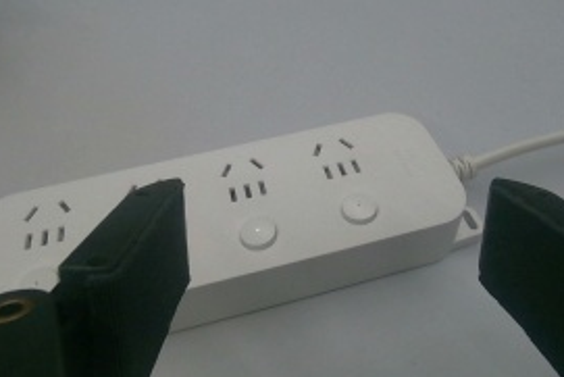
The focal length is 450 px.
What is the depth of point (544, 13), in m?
0.336
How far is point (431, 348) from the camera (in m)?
0.180
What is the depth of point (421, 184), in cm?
19.3
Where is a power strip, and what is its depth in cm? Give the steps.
Location: (325, 207)
Edge pixels: (191, 158), (225, 316)
Size in pixels = sqrt((225 - 191)^2 + (316 - 158)^2) = 162 px
True size ≈ 7.2 cm
Distance = focal length * true size / size in pixels = 450 * 7.2 / 162 = 20.0 cm
